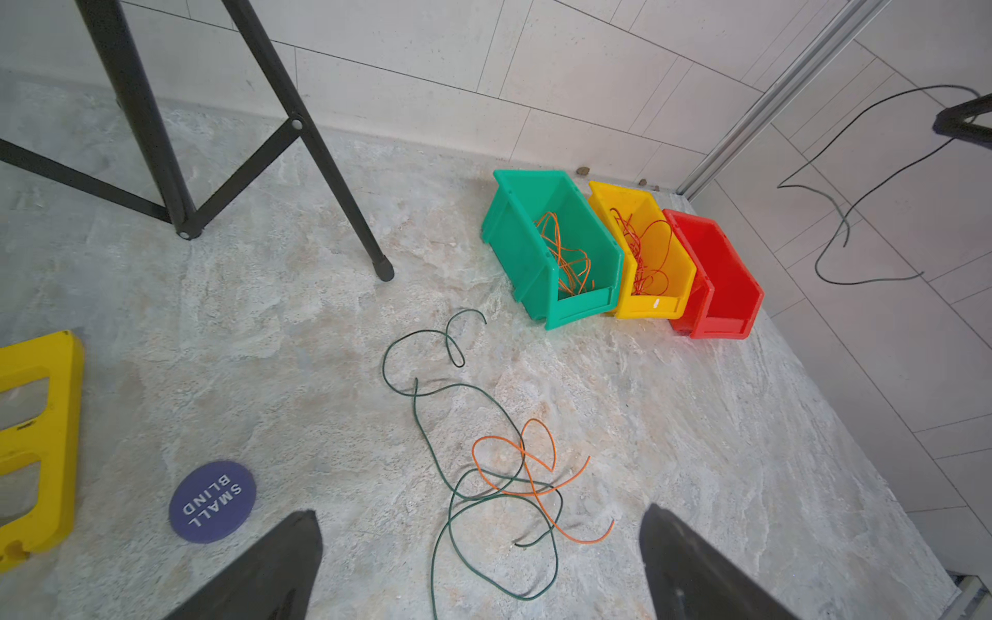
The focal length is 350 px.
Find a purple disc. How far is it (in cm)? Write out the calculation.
Pixel: (212, 502)
Edges: (186, 476), (238, 527)
Apparent size = √((238 − 186)² + (527 − 476)²) = 73 px
Real size ≈ 4.7 cm
Distance = focal length × real size / apparent size = 350 × 4.7 / 73 = 22.5 cm
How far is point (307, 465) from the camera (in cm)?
26.2
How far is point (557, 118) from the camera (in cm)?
57.0
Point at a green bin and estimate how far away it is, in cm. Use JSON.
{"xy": [532, 192], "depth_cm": 45.1}
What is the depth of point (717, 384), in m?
0.484
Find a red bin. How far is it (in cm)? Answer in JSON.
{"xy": [725, 298], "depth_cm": 52.5}
